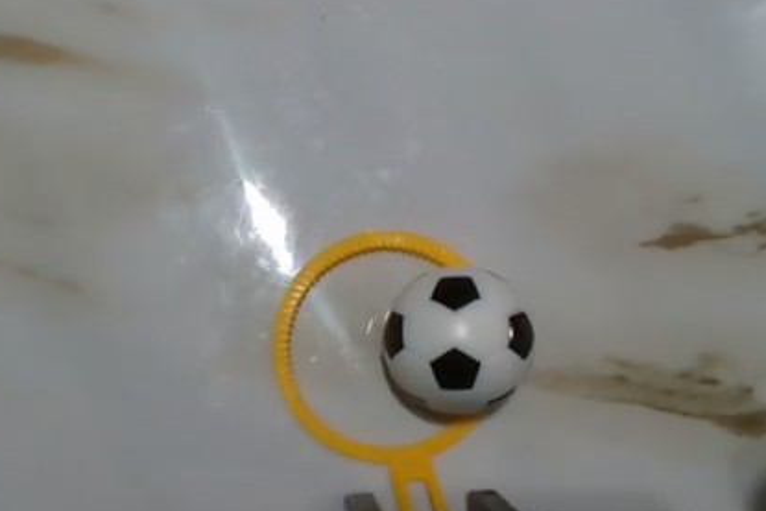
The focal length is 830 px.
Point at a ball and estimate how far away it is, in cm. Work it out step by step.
Pixel: (456, 355)
Edge pixels: (383, 341), (532, 341)
Size in the image = 532 - 383 = 149 px
Real size: about 3.4 cm
Distance = focal length * real size / size in the image = 830 * 3.4 / 149 = 18.9 cm
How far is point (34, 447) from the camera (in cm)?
21.7
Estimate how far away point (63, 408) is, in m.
0.217
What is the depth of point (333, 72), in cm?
22.3
